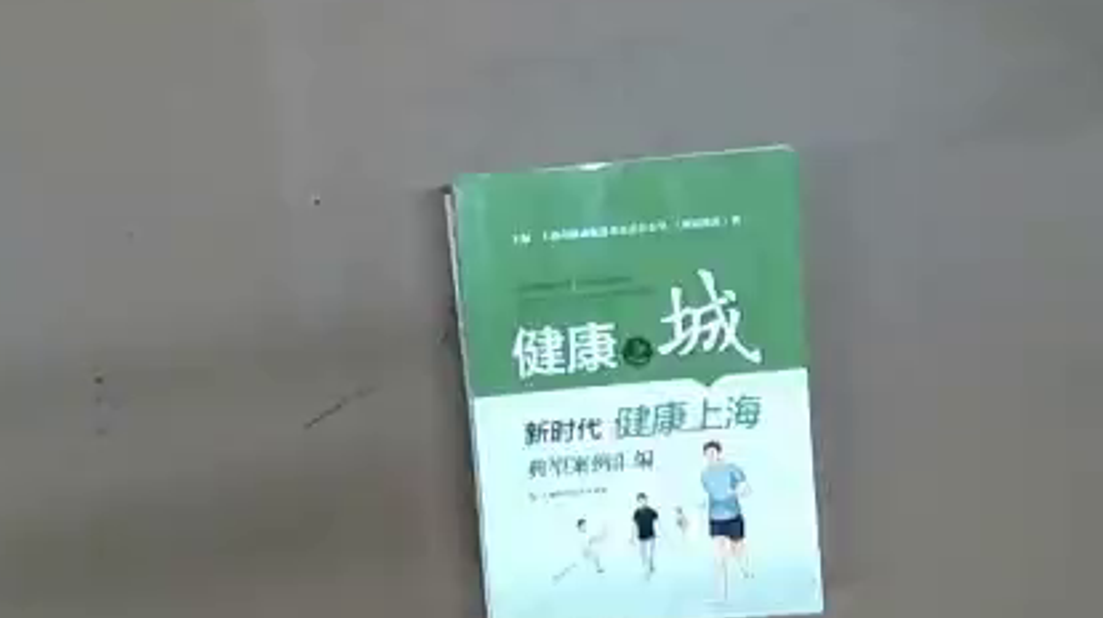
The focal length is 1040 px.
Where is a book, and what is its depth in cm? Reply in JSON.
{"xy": [632, 294], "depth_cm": 52.2}
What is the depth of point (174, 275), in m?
0.56
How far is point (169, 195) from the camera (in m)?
0.56
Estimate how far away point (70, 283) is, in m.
0.56
